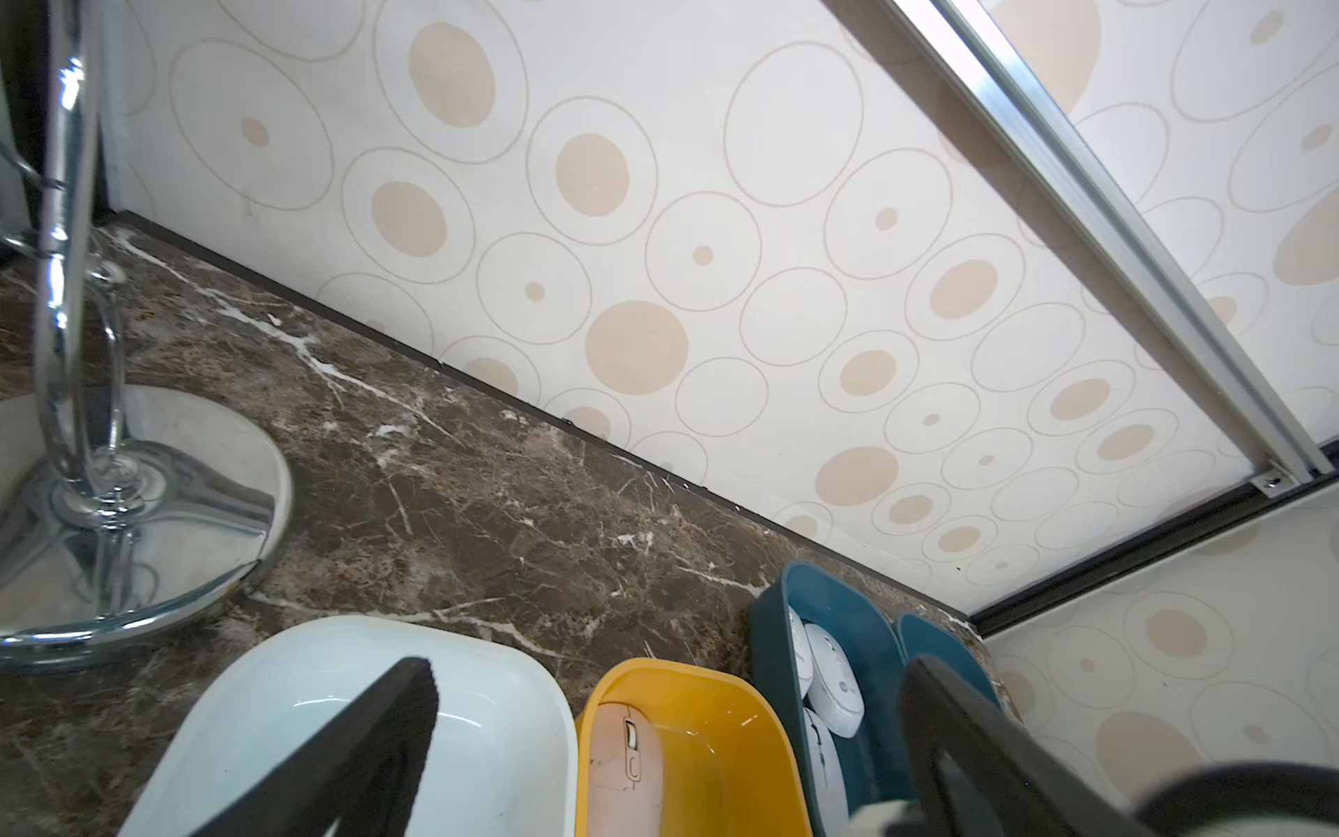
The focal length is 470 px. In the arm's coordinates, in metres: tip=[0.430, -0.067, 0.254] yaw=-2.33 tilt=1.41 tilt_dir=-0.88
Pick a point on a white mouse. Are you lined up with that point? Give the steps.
White mouse: at (834, 692)
Where the gripper would land if lowered straight down: below the picture
Offset right in the picture ≈ 0.334 m
Offset up in the picture ≈ 0.148 m
Picture right, in the arm's axes = (cos(yaw), sin(yaw)) = (cos(-2.33), sin(-2.33)) = (-0.688, -0.725)
Picture up, in the arm's axes = (-sin(yaw), cos(yaw)) = (0.725, -0.688)
Move = offset right × picture right + offset up × picture up = 0.334 × (-0.688, -0.725) + 0.148 × (0.725, -0.688) = (-0.122, -0.344) m
New position = tip + move = (0.430, -0.067) + (-0.122, -0.344) = (0.308, -0.411) m
Distance to move = √((-0.122)² + (-0.344)²) = 0.365 m
Lined up (within 0.02 m)? 0.365 ≥ 0.02, so no
